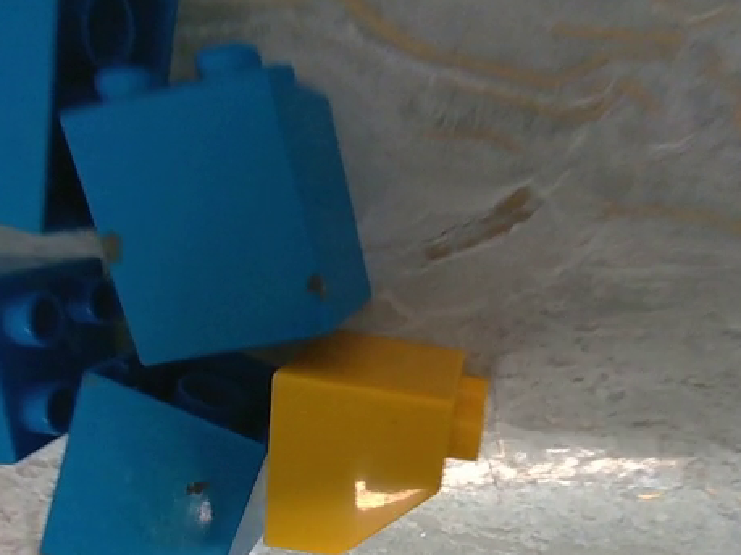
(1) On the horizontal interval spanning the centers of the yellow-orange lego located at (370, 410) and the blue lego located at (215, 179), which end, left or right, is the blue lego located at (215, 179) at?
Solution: left
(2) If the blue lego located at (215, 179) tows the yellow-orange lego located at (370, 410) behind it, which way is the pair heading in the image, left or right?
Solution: left
